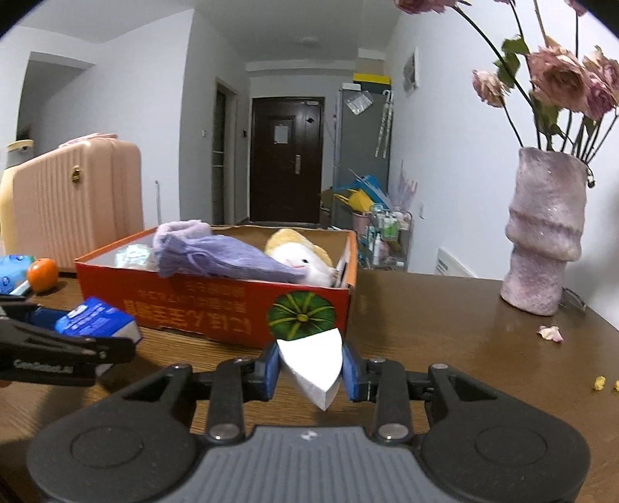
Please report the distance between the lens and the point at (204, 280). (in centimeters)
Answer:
23.6 cm
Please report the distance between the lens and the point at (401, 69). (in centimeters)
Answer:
191.7 cm
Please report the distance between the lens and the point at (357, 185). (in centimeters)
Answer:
249.6 cm
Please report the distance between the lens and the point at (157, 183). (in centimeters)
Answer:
238.9 cm
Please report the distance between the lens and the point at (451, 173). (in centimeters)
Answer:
116.1 cm
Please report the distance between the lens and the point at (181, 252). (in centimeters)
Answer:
20.6 cm
